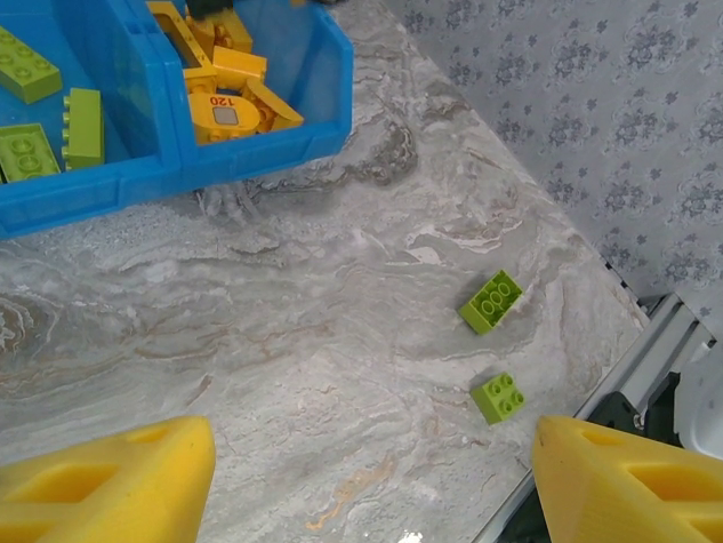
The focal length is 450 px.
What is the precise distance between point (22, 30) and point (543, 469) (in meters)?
0.490

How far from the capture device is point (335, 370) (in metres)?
0.343

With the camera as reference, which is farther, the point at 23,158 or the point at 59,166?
the point at 59,166

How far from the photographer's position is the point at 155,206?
1.150ft

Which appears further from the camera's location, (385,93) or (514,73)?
(514,73)

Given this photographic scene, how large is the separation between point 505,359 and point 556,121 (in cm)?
36.3

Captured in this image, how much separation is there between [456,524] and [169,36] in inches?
18.61

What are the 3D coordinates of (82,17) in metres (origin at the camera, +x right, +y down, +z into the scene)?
(-0.204, -0.186, 0.327)

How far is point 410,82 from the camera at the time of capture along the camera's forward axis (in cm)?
56.4

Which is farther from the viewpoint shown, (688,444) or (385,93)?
(385,93)

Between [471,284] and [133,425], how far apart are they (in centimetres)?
30.9

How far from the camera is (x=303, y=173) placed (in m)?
0.424

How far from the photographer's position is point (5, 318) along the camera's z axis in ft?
0.907

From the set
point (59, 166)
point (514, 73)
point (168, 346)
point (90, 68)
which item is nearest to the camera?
point (168, 346)

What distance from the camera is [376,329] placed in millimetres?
374

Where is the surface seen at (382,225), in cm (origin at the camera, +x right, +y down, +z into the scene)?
(2.0, -4.4, 43.1)

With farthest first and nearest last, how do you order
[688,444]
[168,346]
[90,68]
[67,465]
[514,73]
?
[514,73], [90,68], [168,346], [688,444], [67,465]

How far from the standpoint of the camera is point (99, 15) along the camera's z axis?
0.975ft

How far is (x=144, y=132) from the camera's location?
12.10 inches

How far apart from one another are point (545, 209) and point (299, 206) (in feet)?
1.033

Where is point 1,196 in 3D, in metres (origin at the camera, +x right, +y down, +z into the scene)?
(-0.204, -0.043, 0.254)

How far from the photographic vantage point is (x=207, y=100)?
373mm

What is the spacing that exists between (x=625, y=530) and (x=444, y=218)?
1.386 feet
